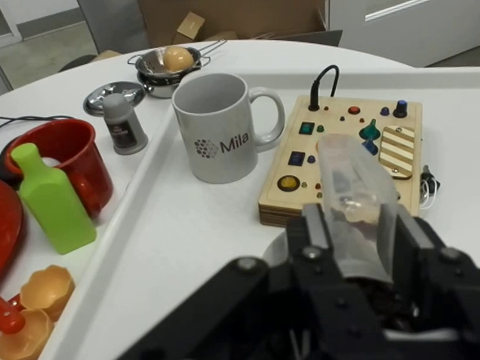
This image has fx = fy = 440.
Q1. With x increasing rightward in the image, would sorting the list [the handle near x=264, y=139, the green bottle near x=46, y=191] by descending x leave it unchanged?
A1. yes

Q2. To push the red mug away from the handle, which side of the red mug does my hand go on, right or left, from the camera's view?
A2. right

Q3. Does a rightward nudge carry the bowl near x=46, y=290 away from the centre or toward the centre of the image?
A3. toward the centre

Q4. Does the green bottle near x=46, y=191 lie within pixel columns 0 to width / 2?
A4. yes

